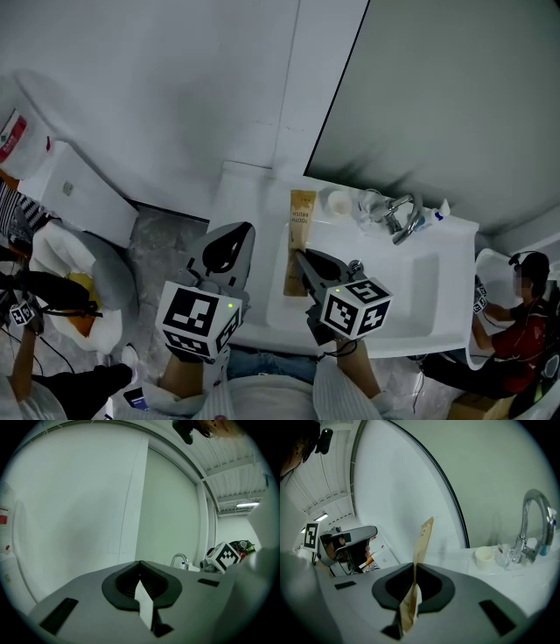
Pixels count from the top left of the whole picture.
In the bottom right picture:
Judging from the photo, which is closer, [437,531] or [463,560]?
[463,560]

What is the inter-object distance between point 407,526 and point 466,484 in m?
0.442

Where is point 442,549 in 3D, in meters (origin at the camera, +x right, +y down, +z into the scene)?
(0.141, 0.112, 0.375)

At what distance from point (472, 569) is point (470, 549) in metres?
0.102

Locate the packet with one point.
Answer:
[422, 539]

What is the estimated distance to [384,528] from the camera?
0.727 metres

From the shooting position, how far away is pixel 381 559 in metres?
0.801

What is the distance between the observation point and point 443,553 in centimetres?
35.1

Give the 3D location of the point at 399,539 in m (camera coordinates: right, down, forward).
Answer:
(-0.187, 0.078, 0.622)

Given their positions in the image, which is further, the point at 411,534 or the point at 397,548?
the point at 397,548

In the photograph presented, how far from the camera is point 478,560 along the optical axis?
0.186 m

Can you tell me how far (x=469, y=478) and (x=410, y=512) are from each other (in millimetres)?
382

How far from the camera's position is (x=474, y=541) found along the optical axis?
36.3 cm

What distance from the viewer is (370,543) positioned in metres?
0.767

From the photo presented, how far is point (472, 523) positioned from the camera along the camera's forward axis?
331 millimetres

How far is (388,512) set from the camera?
20.78 inches

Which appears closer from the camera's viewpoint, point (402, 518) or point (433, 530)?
point (433, 530)

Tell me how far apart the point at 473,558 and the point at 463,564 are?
0.171 ft
